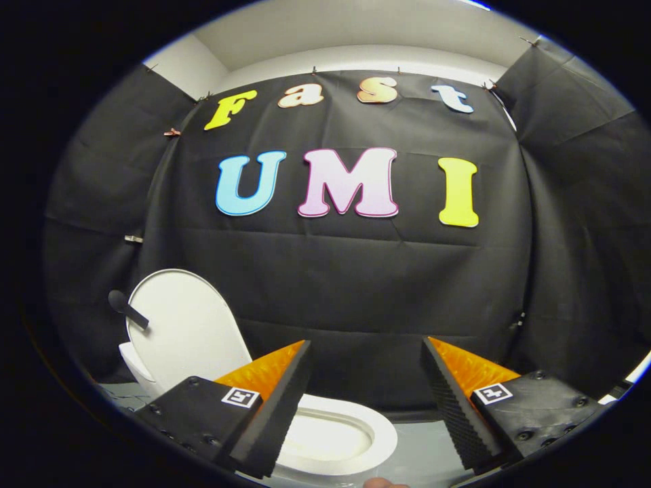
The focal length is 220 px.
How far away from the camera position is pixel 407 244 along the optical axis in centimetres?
73.1

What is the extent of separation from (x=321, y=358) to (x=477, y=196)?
3.075 ft

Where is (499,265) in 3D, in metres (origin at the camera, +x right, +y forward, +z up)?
(0.652, 0.652, -0.089)

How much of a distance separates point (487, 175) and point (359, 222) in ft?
1.968

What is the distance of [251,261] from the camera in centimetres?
82.6

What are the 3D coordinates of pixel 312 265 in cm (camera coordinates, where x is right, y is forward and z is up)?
(-4.6, 78.0, -8.5)

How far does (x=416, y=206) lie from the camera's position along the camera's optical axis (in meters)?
0.746

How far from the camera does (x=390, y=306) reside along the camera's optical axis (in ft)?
2.326

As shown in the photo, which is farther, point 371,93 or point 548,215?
point 371,93

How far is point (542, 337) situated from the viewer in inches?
18.01

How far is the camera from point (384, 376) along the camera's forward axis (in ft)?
2.194

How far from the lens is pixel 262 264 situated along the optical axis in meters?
0.816

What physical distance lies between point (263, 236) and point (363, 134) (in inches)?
24.67

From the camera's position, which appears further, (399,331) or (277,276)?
(277,276)

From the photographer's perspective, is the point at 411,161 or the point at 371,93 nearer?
the point at 411,161

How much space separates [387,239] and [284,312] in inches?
18.89

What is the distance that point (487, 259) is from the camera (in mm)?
666

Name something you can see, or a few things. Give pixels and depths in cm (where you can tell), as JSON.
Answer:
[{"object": "black cloth wall", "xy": [369, 285], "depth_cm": 73.4}, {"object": "small dark handle", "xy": [127, 308]}]
